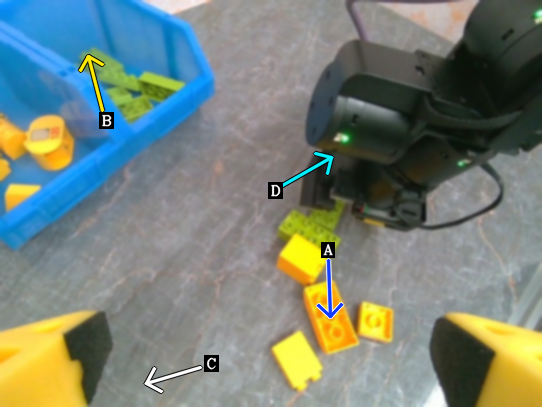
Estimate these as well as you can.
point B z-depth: 50.9 cm
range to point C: 29.2 cm
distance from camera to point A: 32.3 cm
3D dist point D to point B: 42.8 cm
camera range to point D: 31.9 cm
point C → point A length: 17.8 cm
